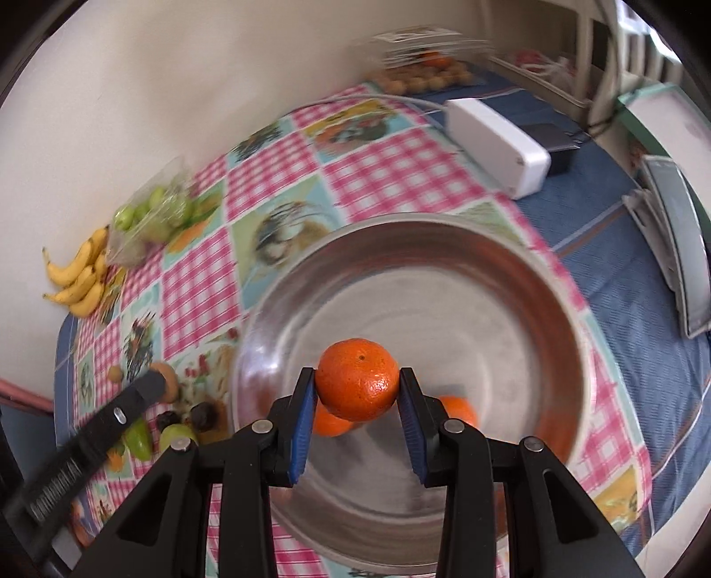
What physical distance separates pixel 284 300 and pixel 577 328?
19.7 centimetres

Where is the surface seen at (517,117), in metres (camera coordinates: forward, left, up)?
(0.229, -0.200, 0.231)

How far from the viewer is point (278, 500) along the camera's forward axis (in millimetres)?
140

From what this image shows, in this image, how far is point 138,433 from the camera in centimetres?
20.1

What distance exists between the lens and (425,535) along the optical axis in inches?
4.79

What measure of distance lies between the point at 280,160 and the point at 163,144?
24.2cm

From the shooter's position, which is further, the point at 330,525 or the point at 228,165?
the point at 228,165

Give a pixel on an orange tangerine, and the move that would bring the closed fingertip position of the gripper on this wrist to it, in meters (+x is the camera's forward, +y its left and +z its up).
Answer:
[358, 385], offset (-0.025, 0.000, 0.005)

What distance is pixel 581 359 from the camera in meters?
0.114

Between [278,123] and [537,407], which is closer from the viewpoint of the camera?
[537,407]

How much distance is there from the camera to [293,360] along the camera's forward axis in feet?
0.657

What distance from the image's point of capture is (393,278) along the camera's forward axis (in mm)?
199

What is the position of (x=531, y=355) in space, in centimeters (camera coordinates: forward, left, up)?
(14.9, -11.6, -3.3)

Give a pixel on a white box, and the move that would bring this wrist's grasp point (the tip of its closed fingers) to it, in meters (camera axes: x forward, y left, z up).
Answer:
(493,145), offset (0.051, -0.118, 0.173)

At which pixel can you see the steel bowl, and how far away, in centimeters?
(511,285), 15.9 centimeters

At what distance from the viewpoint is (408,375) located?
0.110 metres

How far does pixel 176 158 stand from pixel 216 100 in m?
0.115

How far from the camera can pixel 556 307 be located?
0.132 m

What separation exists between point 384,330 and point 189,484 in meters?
0.157

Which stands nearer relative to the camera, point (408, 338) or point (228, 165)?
point (408, 338)
